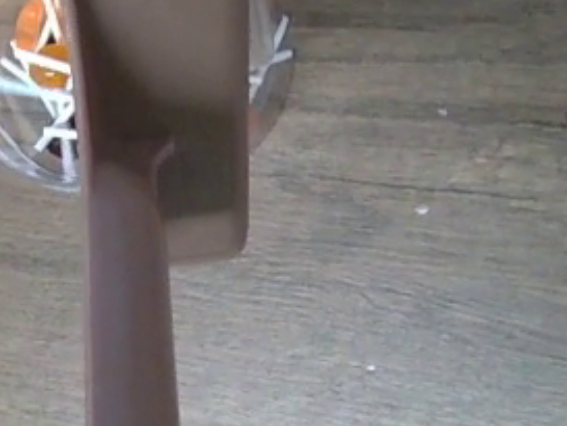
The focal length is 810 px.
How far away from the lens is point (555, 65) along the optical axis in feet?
0.765

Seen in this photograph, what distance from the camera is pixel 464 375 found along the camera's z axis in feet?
0.791

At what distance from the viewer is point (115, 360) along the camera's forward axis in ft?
0.273

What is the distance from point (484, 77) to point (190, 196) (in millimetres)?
139

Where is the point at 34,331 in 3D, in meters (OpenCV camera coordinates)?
(-0.090, 0.043, 0.281)

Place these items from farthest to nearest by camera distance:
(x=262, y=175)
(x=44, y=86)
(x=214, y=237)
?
(x=262, y=175) → (x=44, y=86) → (x=214, y=237)

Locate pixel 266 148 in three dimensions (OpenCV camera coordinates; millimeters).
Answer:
(-6, -20, 256)

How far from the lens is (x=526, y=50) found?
0.771 ft

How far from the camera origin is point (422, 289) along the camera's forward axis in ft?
0.799

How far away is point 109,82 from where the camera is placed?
0.105m

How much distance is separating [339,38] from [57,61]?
3.29 inches

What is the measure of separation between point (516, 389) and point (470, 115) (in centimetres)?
7.7

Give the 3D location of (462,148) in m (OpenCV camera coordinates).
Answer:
(0.049, -0.018, 0.240)

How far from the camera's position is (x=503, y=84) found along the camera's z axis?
23.7cm

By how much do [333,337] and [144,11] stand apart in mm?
166

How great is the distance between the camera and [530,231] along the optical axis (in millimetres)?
236

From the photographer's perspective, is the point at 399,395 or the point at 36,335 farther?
the point at 36,335

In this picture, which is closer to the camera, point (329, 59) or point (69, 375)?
point (329, 59)

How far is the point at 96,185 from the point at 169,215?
25 millimetres

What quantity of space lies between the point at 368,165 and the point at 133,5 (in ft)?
0.504

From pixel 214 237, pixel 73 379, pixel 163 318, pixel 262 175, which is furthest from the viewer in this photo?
pixel 73 379

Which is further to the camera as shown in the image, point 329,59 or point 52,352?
point 52,352

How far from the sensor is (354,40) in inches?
9.76
